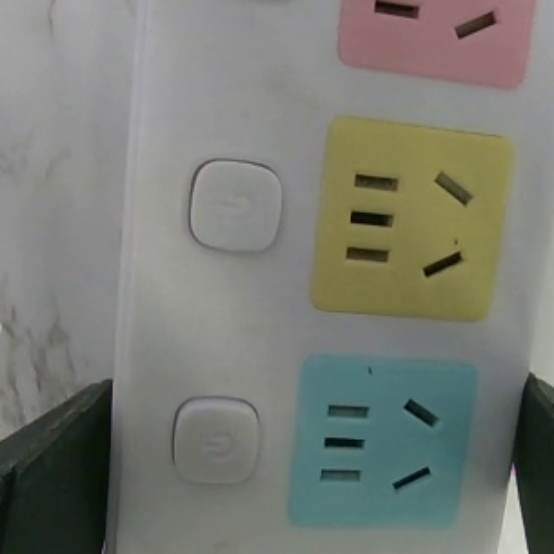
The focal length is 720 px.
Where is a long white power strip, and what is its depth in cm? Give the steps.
Pixel: (360, 40)
Endpoints: (121, 293), (532, 320)
Apparent size = sqrt((532 - 121)**2 + (320 - 293)**2) = 412 px
Actual size ~ 7.3 cm
Depth = focal length * actual size / apparent size = 720 * 7.3 / 412 = 12.8 cm
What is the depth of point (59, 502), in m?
0.112
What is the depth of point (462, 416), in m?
0.132
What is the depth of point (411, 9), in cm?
11.8
